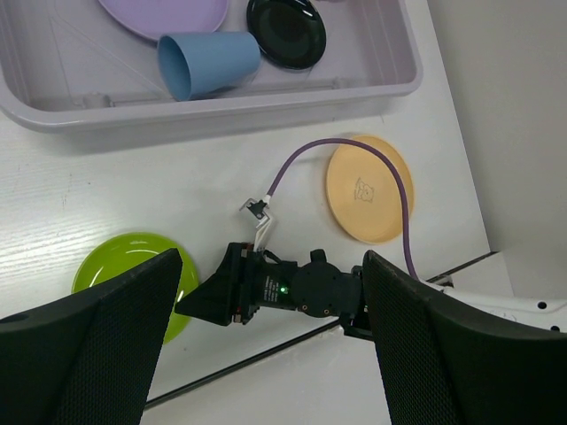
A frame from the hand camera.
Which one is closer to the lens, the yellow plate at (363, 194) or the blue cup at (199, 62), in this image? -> The blue cup, by the look of it.
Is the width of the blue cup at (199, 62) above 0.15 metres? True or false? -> false
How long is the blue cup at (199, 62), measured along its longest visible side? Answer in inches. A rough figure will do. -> I'd put the blue cup at (199, 62) at 6 inches.
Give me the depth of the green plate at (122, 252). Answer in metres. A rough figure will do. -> Depth: 0.44 metres.
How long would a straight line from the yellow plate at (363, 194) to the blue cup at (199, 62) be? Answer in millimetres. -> About 356 millimetres, straight-line.
